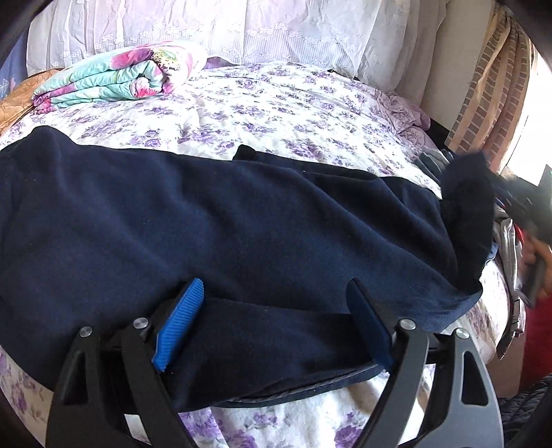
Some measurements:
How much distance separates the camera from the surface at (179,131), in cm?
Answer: 23.9
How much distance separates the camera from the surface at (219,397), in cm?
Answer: 6.3
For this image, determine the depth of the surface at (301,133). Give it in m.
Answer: 0.339
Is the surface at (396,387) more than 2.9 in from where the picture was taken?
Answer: No.
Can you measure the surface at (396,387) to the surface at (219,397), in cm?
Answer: 6.6
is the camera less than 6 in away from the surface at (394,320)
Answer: Yes.
